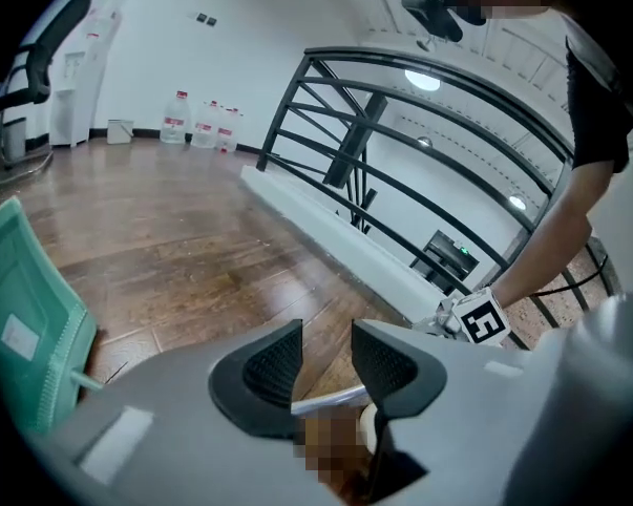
### Point to a black railing, then give the depth in m. (Use "None" if it's out of view.)
(406, 161), 3.9 m

